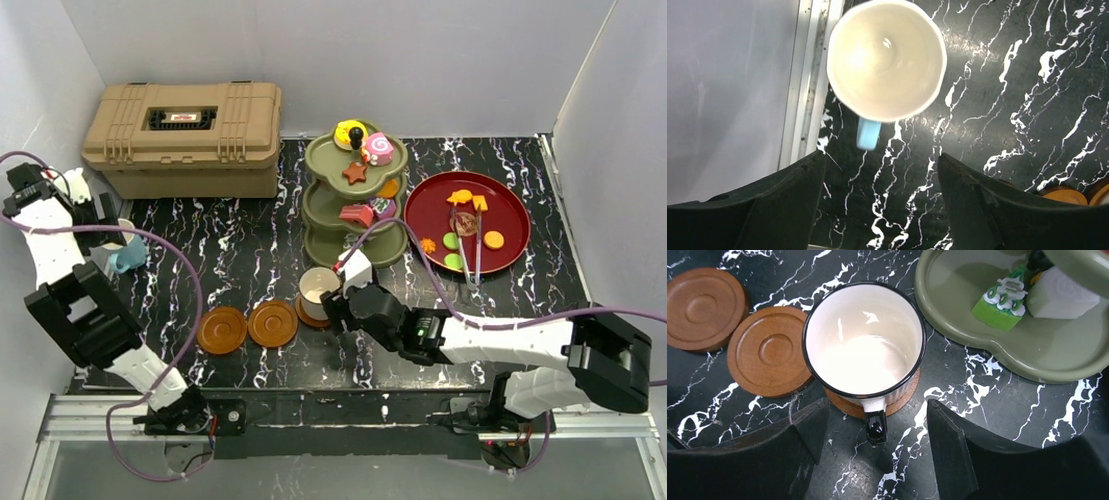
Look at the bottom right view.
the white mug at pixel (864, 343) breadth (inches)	3.2
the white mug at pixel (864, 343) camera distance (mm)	191
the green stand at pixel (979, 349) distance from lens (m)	0.266
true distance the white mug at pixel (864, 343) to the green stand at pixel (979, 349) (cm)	14.8
